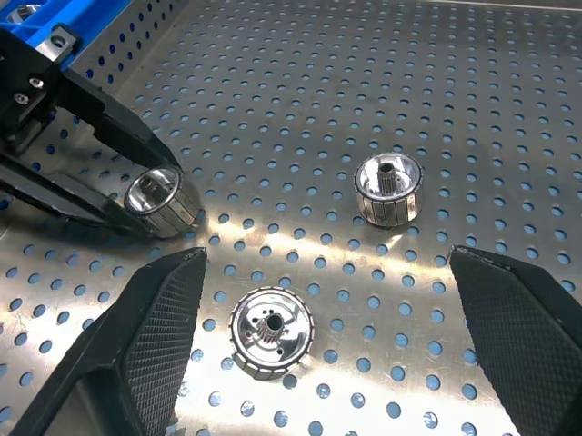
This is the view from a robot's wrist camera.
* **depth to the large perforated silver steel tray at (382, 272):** 20.0 centimetres
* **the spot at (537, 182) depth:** 22.6 centimetres
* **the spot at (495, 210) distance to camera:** 21.6 centimetres
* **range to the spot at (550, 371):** 6.4 centimetres
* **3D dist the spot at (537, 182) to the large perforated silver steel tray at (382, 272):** 12.2 centimetres
